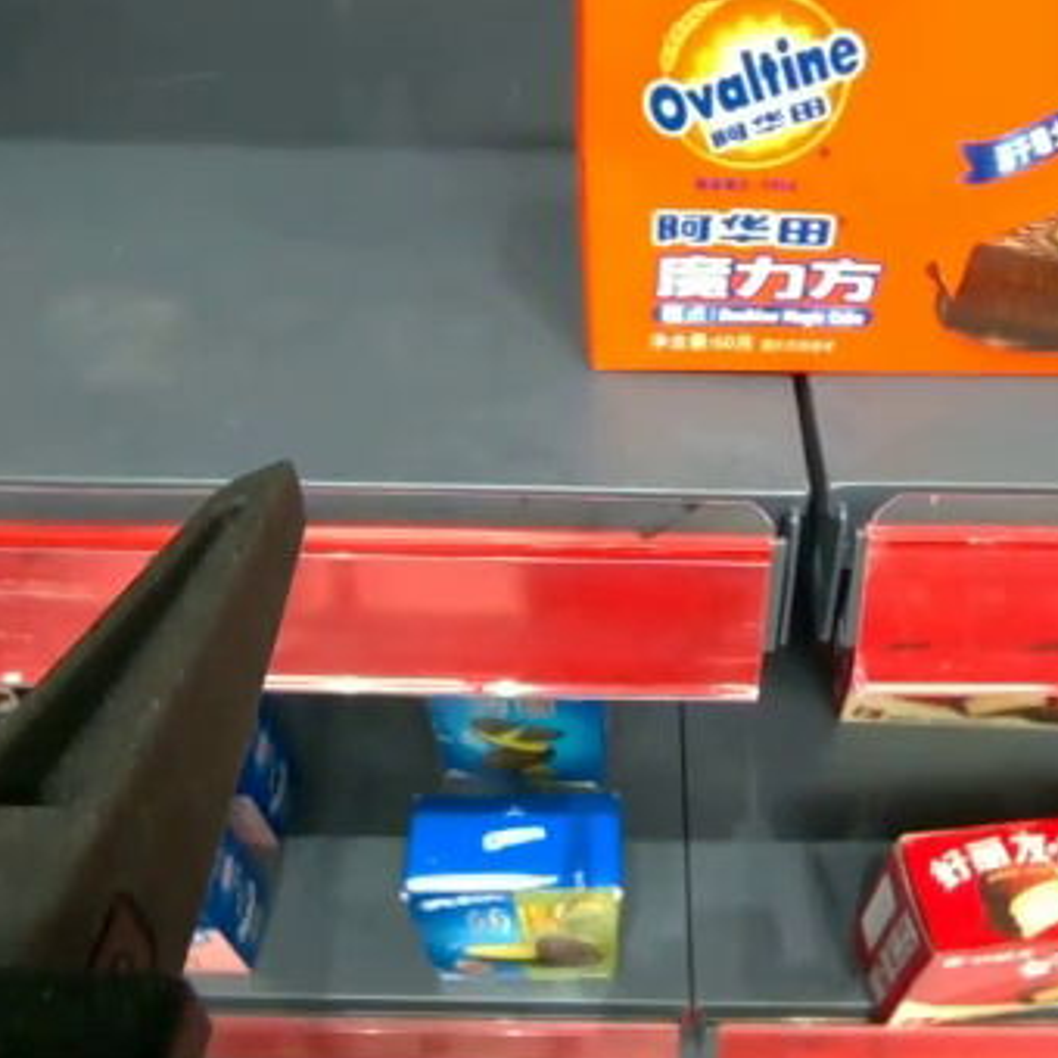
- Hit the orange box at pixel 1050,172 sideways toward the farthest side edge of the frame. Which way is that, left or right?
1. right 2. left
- 2
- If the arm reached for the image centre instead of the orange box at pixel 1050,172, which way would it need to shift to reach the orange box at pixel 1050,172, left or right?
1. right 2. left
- 1
